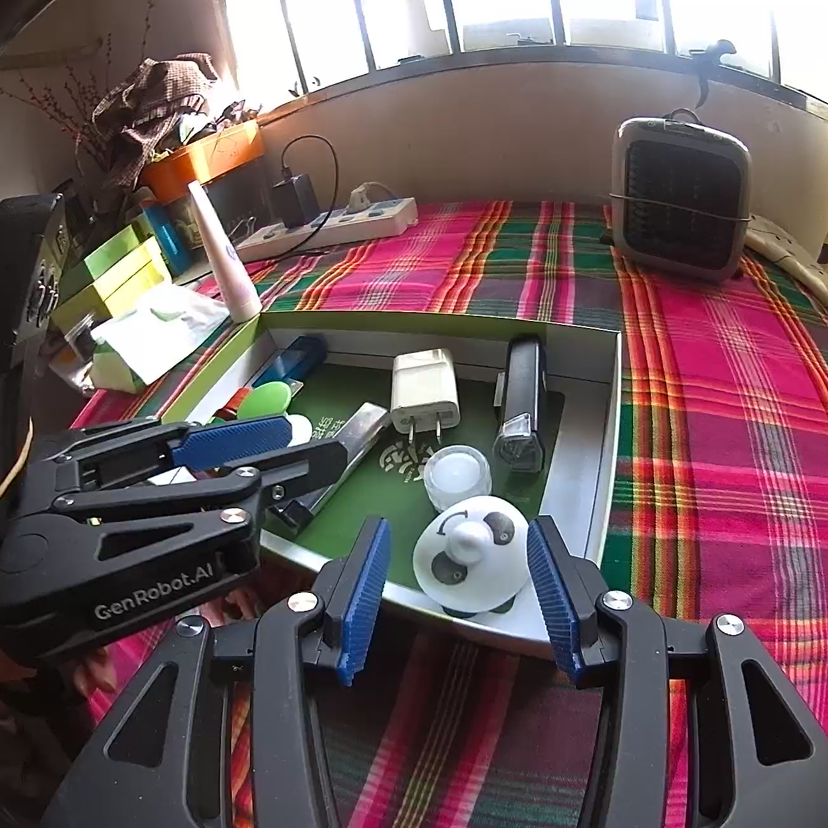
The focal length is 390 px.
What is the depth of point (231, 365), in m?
0.238
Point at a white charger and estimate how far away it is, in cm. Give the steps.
Location: (424, 389)
Edge pixels: (391, 400), (456, 392)
Size in the image = √((456 − 391)² + (400 − 392)²) = 65 px
Real size ≈ 3.2 cm
Distance from the camera = focal length × real size ÷ size in the image = 390 × 3.2 ÷ 65 = 19.2 cm
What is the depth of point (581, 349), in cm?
19.1
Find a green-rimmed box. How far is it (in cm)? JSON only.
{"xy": [572, 490], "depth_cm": 16.5}
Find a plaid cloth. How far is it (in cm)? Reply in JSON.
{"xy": [767, 499], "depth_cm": 14.2}
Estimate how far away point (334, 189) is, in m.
0.550
